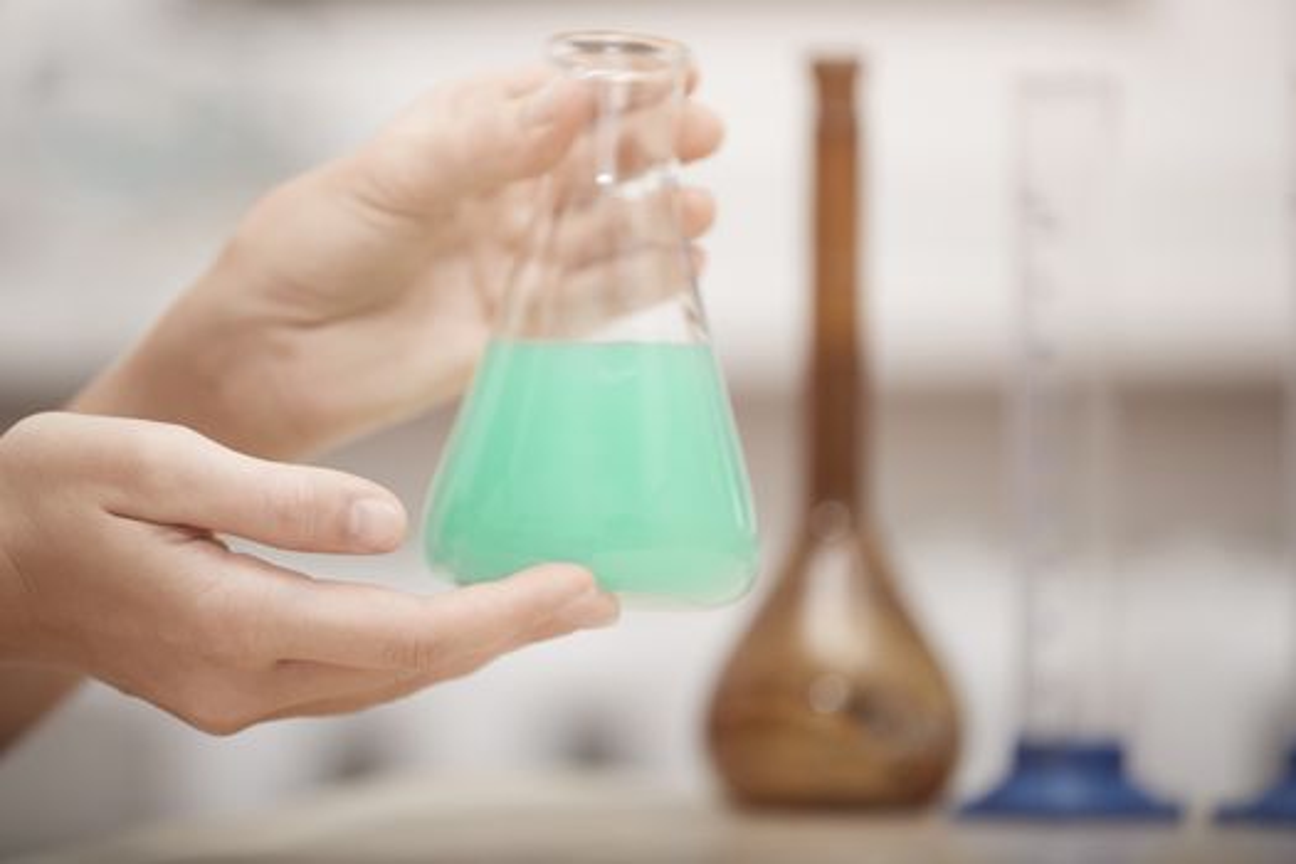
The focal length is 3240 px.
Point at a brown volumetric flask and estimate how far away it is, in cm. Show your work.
Pixel: (835, 586)
Edge pixels: (835, 60), (835, 801)
Size in pixels = 801 − 60 = 741 px
Real size ≈ 22.5 cm
Depth = focal length × real size / size in pixels = 3240 × 22.5 / 741 = 98.4 cm
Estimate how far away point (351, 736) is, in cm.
126.6
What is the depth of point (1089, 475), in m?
0.98
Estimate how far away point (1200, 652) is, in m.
1.23
